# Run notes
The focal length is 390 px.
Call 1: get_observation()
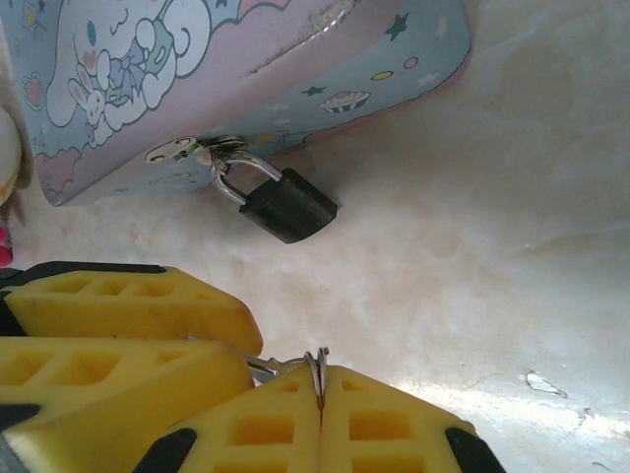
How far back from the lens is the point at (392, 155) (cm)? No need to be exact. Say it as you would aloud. fifteen centimetres
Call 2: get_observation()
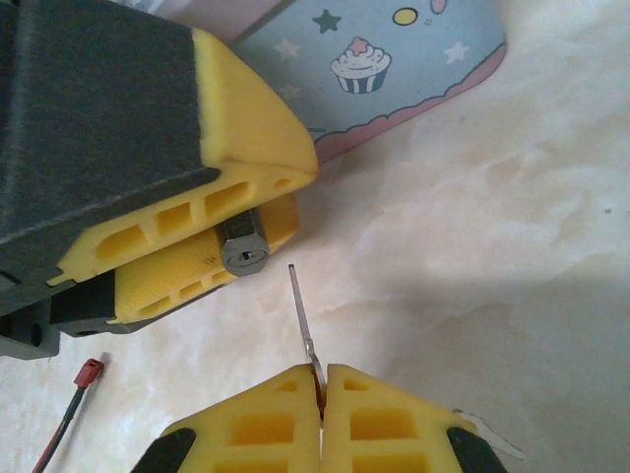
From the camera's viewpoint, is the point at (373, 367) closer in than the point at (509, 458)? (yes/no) no
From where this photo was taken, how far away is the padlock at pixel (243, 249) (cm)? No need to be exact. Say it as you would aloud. eleven centimetres
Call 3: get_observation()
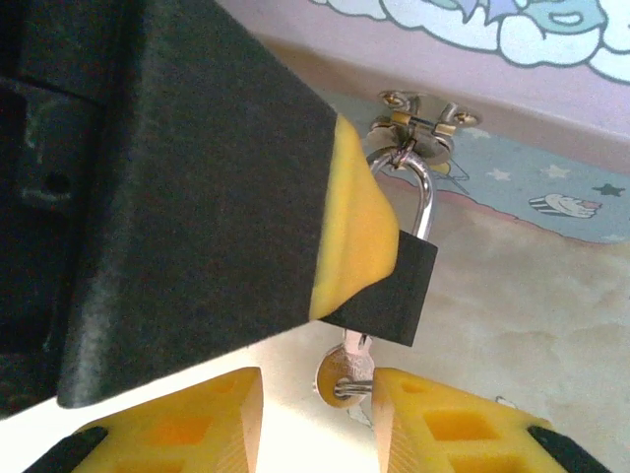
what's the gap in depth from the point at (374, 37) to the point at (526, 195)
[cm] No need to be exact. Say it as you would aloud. three centimetres
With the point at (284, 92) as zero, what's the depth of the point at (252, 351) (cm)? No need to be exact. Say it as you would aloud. eight centimetres
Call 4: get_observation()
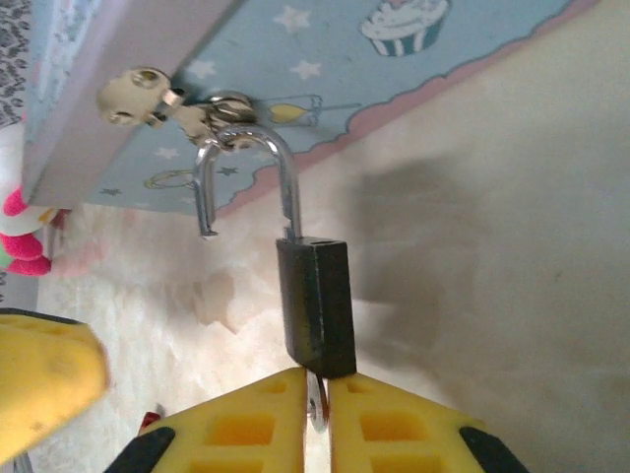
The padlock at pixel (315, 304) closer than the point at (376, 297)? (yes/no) yes
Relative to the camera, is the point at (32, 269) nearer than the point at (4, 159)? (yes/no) no
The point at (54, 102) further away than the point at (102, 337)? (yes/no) no
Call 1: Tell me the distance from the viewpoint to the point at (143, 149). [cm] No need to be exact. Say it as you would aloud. twelve centimetres
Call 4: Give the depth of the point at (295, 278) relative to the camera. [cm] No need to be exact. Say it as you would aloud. nine centimetres
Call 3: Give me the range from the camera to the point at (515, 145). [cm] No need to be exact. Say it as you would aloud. ten centimetres
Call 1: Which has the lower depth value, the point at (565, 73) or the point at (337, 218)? the point at (565, 73)
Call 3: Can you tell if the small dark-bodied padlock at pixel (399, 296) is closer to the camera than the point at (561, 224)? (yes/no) yes
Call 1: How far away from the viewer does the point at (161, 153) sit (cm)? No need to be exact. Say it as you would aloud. thirteen centimetres
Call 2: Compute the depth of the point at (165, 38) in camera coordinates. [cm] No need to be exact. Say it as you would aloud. eight centimetres
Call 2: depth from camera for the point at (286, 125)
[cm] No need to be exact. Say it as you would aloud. ten centimetres
